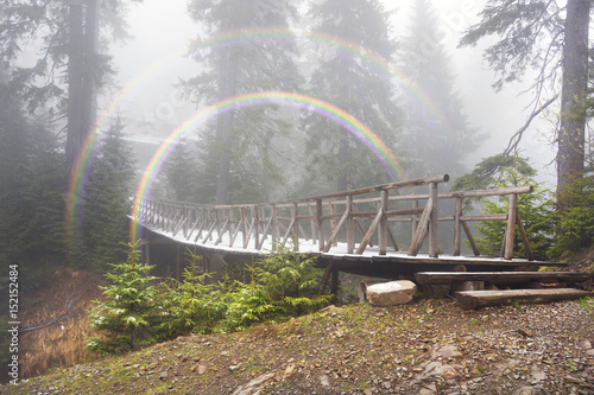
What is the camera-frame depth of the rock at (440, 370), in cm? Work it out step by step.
Edges: (416, 375), (459, 374)
Physical size across the view ~ 39.3 cm
Size in the image = sqrt((459 - 416)**2 + (375 - 374)**2) = 43 px
Focal length ~ 300 px
Distance = focal length * physical size / size in the image = 300 * 39.3 / 43 = 274.2 cm
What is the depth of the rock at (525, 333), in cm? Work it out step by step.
Edges: (516, 330), (533, 334)
Physical size across the view ~ 19.0 cm
Size in the image = sqrt((533 - 516)**2 + (334 - 330)**2) = 17 px
Distance = focal length * physical size / size in the image = 300 * 19.0 / 17 = 335.3 cm
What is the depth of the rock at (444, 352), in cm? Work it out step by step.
Edges: (431, 357), (461, 353)
Physical size across the view ~ 29.7 cm
Size in the image = sqrt((461 - 431)**2 + (357 - 353)**2) = 30 px
Distance = focal length * physical size / size in the image = 300 * 29.7 / 30 = 297.0 cm
